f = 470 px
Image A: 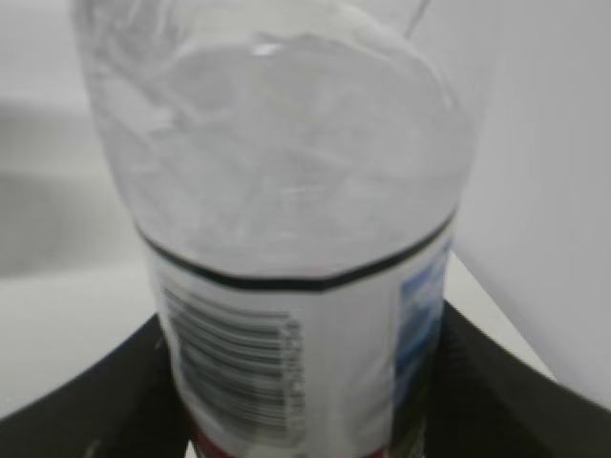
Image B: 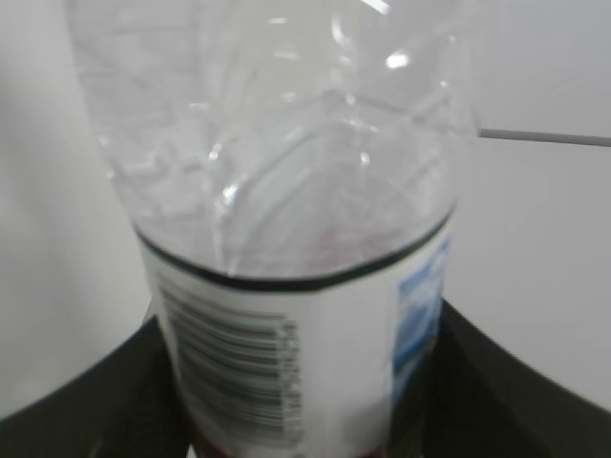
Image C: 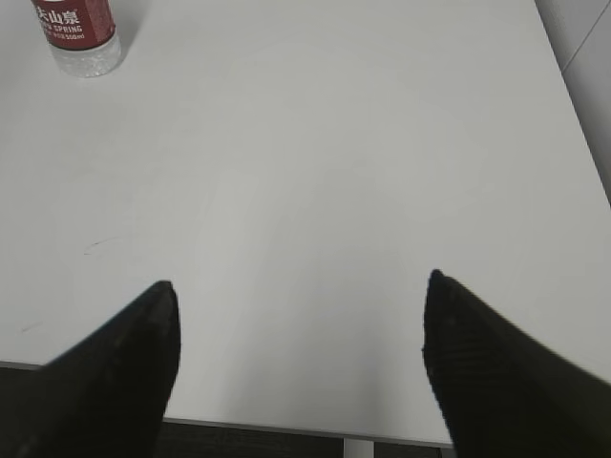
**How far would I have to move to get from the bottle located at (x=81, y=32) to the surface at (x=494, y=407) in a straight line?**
18.5 inches

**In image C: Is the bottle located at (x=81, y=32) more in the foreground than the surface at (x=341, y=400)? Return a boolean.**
False

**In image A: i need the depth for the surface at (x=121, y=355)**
3.3 inches

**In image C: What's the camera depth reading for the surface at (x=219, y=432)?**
12.4 inches

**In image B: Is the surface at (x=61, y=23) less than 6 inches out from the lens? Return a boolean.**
False

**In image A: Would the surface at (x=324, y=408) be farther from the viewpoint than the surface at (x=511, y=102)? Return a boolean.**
False

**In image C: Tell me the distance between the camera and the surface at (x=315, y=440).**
12.6 inches

